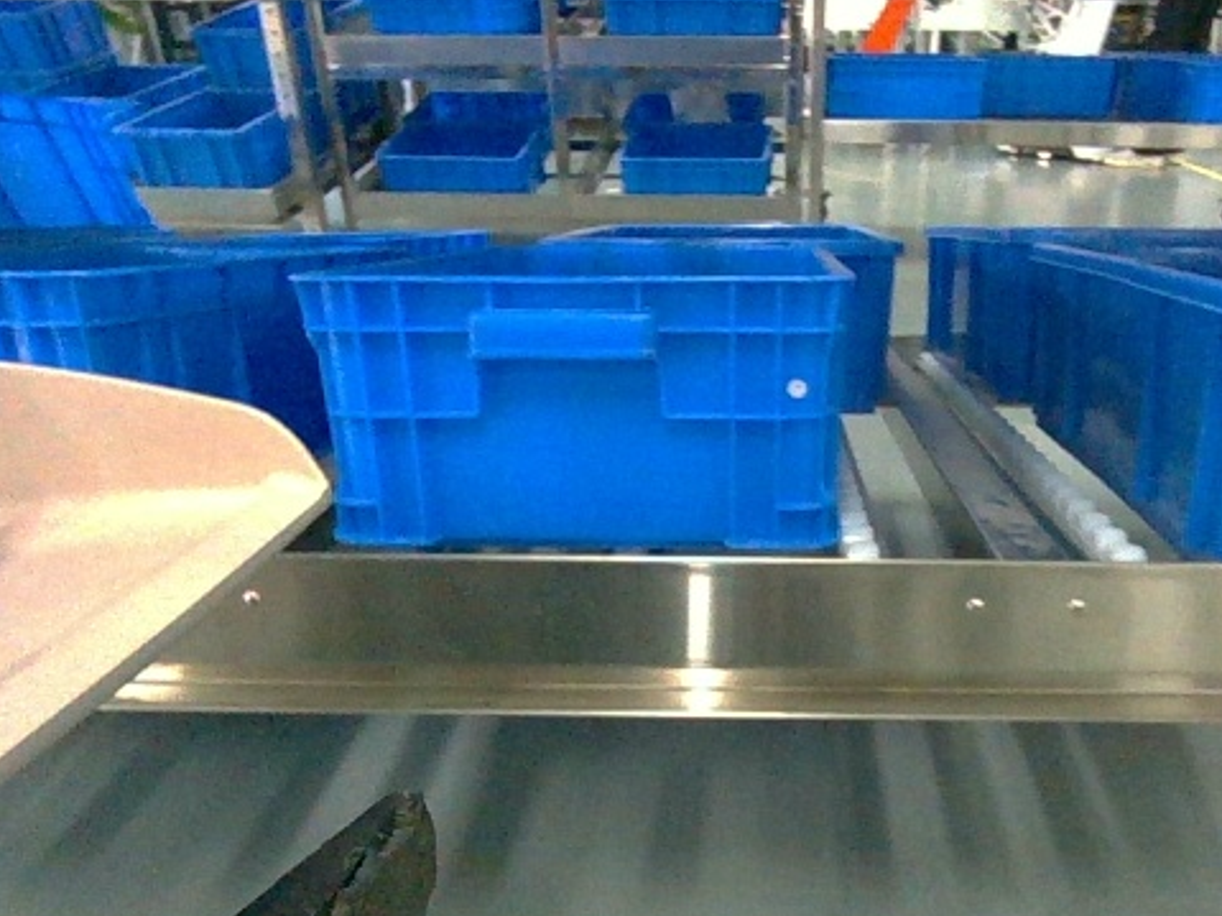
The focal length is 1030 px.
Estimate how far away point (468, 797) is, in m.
0.965
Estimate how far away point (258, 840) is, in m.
0.919
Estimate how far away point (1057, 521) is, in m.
0.697
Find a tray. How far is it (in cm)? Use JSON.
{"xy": [582, 391], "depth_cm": 56.4}
